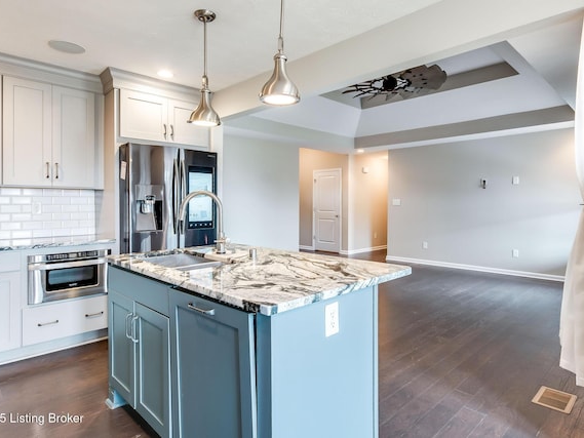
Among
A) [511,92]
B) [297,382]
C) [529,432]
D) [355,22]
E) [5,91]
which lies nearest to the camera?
[297,382]

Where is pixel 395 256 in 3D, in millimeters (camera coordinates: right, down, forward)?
(2138, 783, 7433)

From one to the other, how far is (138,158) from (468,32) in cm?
280

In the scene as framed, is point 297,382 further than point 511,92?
No

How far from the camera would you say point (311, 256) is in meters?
2.23

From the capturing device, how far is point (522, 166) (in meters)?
5.71

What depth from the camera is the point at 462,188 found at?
6.43 metres

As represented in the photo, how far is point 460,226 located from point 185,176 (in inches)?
198

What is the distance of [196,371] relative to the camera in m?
1.47

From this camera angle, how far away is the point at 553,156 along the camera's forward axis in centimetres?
541

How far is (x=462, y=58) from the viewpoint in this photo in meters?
4.54

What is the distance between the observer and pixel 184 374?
155 centimetres

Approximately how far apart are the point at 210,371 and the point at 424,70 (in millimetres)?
3744

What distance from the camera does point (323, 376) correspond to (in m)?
1.36

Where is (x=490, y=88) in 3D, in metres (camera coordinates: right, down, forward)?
(2.73, -1.79, 4.95)

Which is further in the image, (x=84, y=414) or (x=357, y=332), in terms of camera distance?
(x=84, y=414)

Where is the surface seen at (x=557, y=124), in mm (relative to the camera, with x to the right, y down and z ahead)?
(3706, -1315, 4999)

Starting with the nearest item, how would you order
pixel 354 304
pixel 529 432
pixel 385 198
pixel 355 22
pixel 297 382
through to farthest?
pixel 297 382, pixel 354 304, pixel 529 432, pixel 355 22, pixel 385 198

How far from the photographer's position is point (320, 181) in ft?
28.3

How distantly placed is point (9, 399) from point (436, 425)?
2.64 m

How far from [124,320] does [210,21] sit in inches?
79.7

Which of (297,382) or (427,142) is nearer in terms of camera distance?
(297,382)

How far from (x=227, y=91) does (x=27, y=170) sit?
2025 mm
